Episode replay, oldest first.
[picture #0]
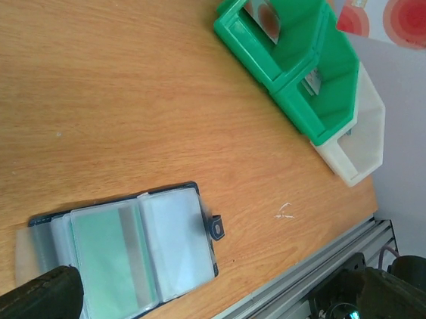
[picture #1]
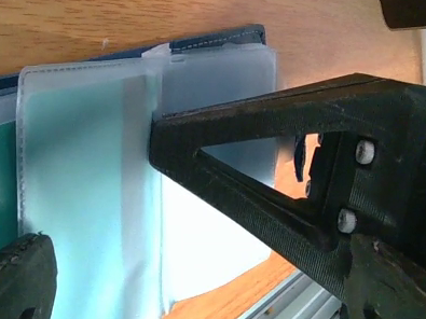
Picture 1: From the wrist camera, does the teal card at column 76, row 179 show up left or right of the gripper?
left

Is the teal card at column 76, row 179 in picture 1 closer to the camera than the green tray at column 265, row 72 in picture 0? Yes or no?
yes

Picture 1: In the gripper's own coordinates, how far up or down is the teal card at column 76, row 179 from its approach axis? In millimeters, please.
up by 7 mm

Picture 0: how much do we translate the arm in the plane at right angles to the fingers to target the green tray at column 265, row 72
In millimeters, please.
right by 56 mm, up by 30 mm

